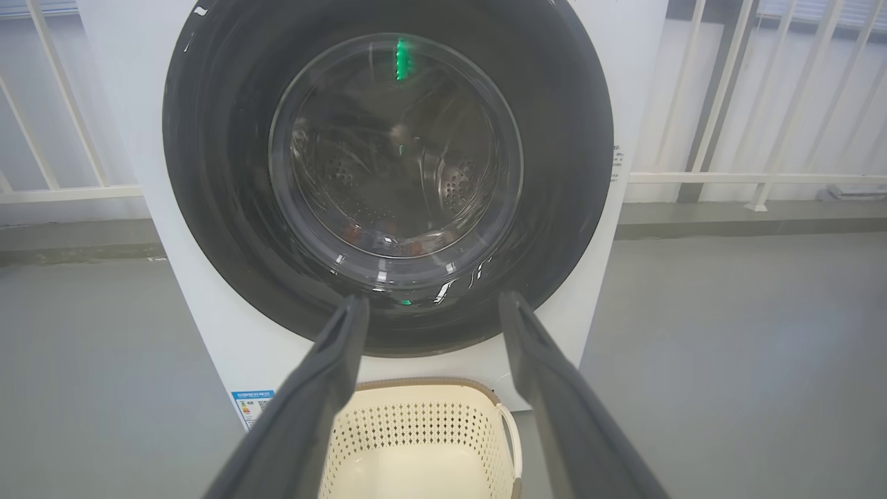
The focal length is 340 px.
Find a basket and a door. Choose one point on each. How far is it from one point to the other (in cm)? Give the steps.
Basket: at (416, 423), depth ≈ 54.5 cm
Door: at (222, 172), depth ≈ 35.0 cm
Gap across the image ≈ 41.1 cm
Depth gap = 54.5 - 35.0 = 19.5 cm
Straight-line distance = √(gap across the image² + depth gap²) = √(41.1² + 19.5²) = 45.5 cm
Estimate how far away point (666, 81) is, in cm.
111.2
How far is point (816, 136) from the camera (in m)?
1.16
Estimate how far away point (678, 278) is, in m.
1.05
